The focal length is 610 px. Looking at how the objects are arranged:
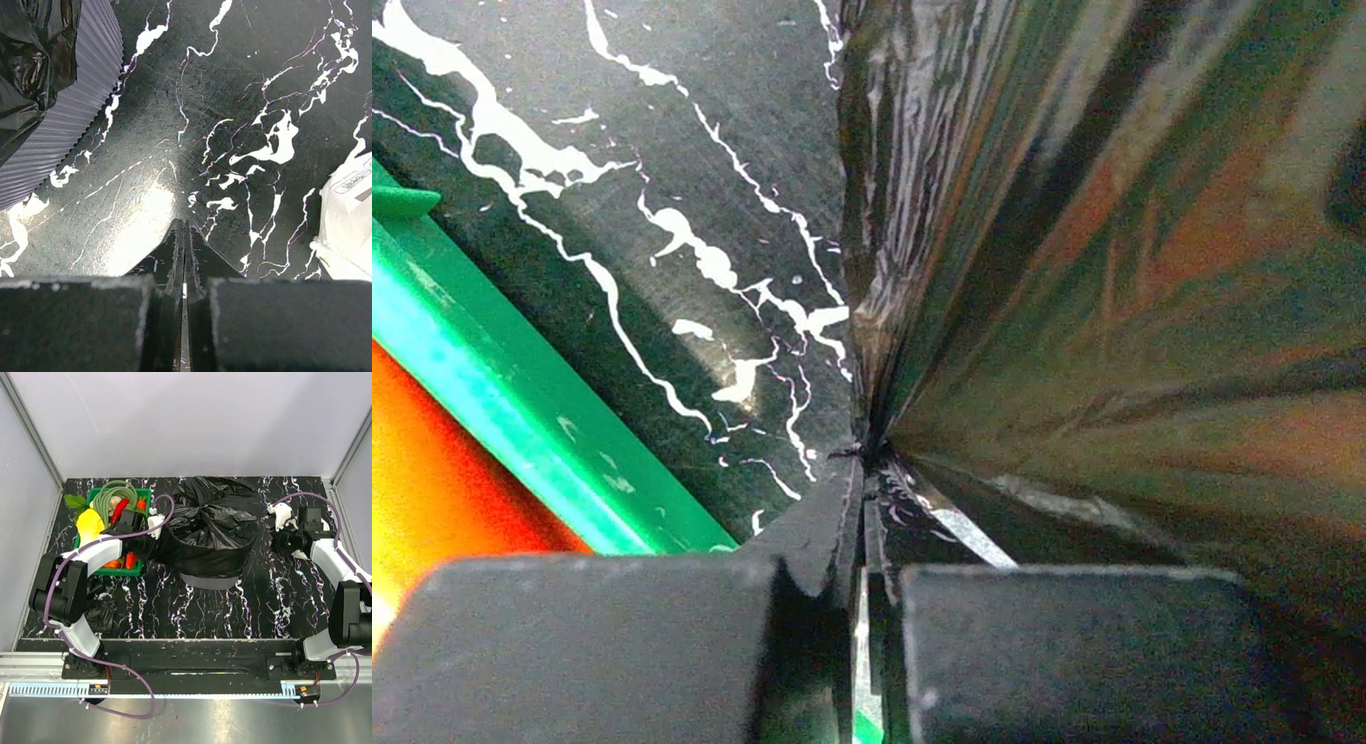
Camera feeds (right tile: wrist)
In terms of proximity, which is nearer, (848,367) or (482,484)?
(482,484)

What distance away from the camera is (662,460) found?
183mm

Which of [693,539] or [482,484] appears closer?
[482,484]

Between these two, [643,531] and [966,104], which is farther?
[966,104]

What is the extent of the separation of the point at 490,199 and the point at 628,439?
0.08m

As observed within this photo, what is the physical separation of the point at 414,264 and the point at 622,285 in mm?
59

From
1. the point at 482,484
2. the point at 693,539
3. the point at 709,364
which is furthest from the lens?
the point at 709,364

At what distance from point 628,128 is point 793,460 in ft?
0.34

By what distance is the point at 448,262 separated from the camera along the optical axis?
0.15 metres

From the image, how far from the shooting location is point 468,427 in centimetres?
11.4

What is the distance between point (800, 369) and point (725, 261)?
38 mm

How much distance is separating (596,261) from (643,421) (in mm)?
48

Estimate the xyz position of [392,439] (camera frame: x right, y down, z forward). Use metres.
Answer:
(-0.088, 0.011, 0.110)

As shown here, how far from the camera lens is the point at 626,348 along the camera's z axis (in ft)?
0.58

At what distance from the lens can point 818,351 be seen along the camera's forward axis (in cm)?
18.0

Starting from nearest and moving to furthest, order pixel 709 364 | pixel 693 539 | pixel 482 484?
pixel 482 484 → pixel 693 539 → pixel 709 364

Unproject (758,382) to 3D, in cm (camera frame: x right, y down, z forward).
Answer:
(-3.4, 0.1, 18.1)

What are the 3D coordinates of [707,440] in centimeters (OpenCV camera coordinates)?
(-4.9, 1.9, 18.4)

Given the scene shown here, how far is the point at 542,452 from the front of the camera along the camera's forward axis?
0.12 metres

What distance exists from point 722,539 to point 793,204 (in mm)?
99

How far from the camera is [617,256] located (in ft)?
0.56

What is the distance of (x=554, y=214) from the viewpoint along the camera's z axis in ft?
0.54

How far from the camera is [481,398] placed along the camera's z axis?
0.11 meters
